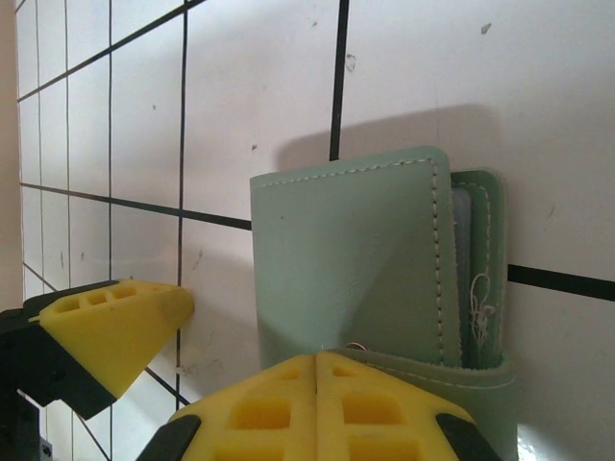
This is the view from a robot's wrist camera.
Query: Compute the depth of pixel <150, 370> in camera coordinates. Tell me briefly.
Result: Pixel <150, 370> sits 23.0 cm from the camera.
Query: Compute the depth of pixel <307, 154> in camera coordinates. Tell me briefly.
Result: Pixel <307, 154> sits 13.1 cm from the camera.
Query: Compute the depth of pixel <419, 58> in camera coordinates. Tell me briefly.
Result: Pixel <419, 58> sits 10.1 cm from the camera.
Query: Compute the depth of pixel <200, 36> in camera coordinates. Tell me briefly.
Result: Pixel <200, 36> sits 17.5 cm from the camera.
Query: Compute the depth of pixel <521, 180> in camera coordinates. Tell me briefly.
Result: Pixel <521, 180> sits 8.6 cm from the camera.
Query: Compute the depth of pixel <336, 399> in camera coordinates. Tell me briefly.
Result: Pixel <336, 399> sits 6.8 cm from the camera.
